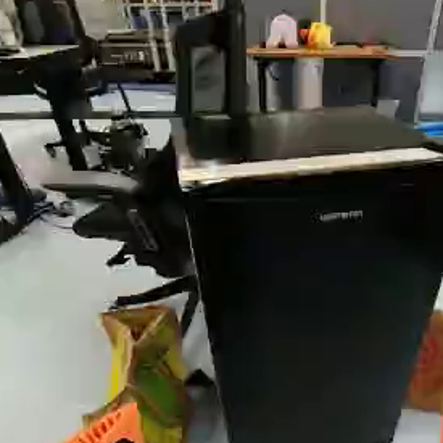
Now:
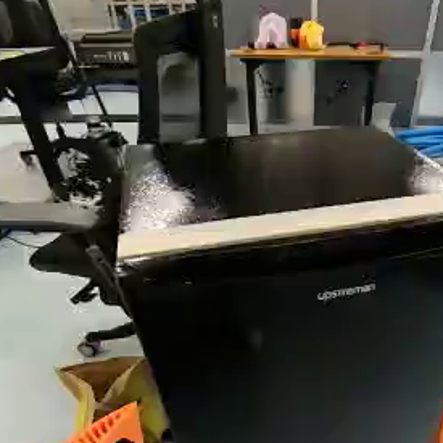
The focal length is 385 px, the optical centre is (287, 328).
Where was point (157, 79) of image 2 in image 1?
[190, 68]
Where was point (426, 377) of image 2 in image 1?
[405, 301]
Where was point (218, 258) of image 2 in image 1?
[250, 185]
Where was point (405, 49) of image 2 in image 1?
[408, 48]
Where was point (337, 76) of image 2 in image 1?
[343, 74]
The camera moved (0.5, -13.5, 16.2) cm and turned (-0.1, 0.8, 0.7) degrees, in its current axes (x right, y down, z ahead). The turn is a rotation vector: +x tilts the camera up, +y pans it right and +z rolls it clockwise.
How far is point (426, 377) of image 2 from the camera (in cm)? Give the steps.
In image 1: (405, 301)
Lens distortion: small
Corrected for the turn = (405, 301) rotated by (0.1, -0.8, -0.7) degrees = (399, 299)
Disparity in y = 299 - 377 = -78 px
Pixels from centre = 299 - 328 = -29 px
Depth = (focal length * move down - pixels from centre * move ahead) / disparity = (385 * (-13.5) - (-29) * 16.2) / (-78) = (-5197.5 - (-469.8)) / (-78) = -4727.7 / (-78) = 60.6 cm
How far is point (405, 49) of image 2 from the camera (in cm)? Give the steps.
In image 1: (408, 48)
Lens distortion: small
Corrected for the turn = (408, 48) rotated by (0.1, -0.8, -0.7) degrees = (399, 47)
Disparity in x = 399 - 405 = -6 px, too small to triangulate
Depth by eye ≈ 273.3 cm
